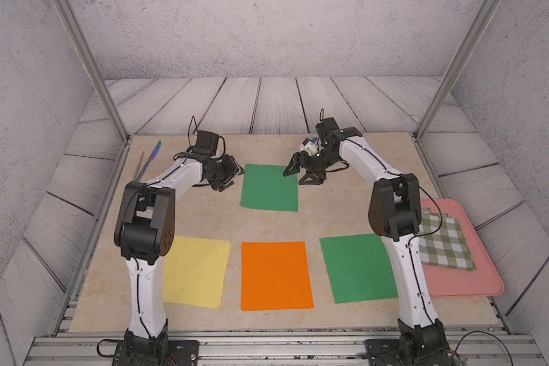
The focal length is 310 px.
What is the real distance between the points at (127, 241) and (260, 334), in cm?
46.6
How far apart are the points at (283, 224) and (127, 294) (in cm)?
48.7
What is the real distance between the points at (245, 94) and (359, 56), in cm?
40.4
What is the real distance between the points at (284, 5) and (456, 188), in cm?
82.9
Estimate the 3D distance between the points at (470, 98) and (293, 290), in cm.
80.5
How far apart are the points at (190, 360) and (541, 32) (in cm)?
113.5
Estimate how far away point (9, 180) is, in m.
0.687
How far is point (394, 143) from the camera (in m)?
1.219
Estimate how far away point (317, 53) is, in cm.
101.5
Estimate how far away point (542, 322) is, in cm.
75.1
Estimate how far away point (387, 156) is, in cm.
117.6
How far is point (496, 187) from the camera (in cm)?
88.6
